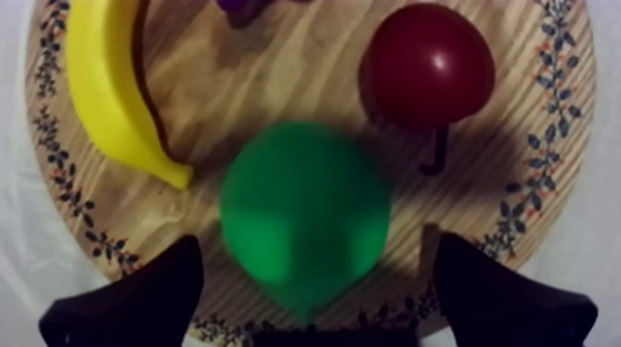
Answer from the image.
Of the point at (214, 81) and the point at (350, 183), the point at (214, 81) is lower.
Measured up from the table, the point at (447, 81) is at 45 millimetres.
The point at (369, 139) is 0 millimetres above the table.
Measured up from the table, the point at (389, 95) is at 36 millimetres.
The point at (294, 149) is 52 millimetres above the table.
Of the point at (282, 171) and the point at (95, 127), the point at (95, 127) is lower.
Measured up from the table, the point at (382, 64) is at 38 millimetres.
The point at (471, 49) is 44 millimetres above the table.
